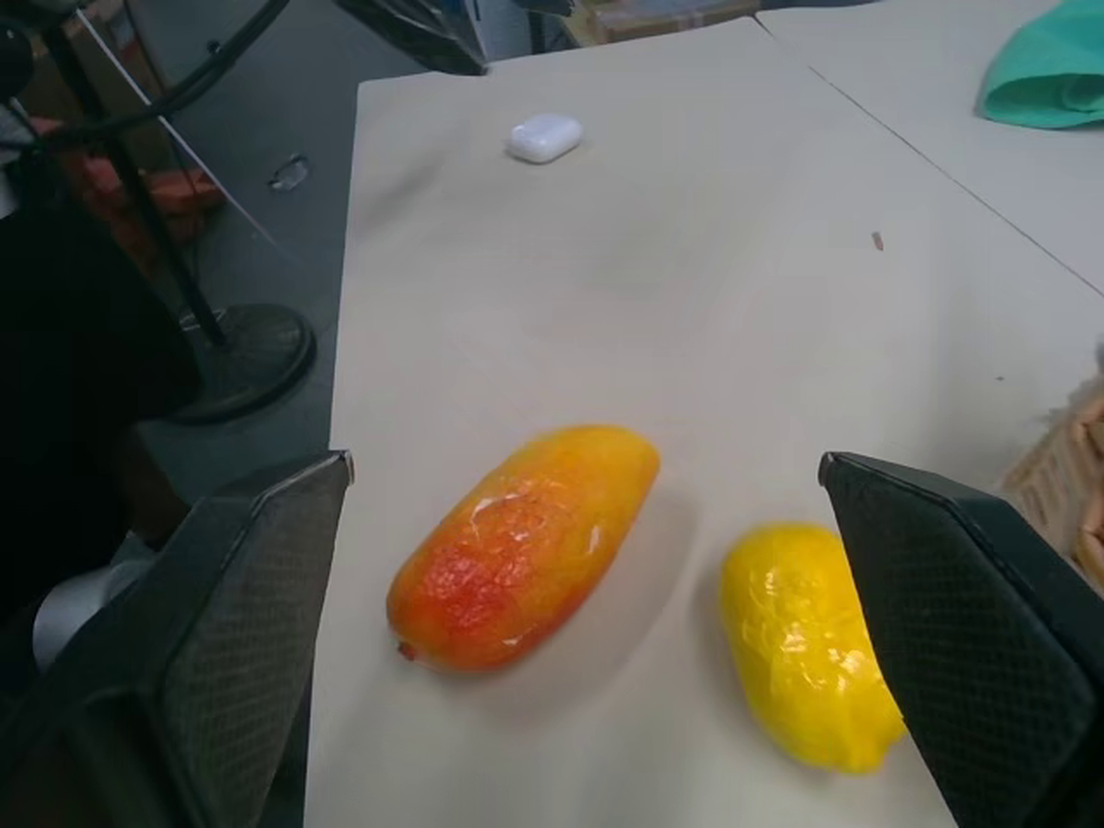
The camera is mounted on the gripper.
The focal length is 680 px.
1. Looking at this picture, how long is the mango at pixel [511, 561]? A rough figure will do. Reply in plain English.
Measured along its longest side, the mango at pixel [511, 561] is about 11 cm.
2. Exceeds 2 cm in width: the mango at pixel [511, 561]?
yes
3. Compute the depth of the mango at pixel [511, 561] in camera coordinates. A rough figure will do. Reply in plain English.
The mango at pixel [511, 561] sits 20 cm from the camera.
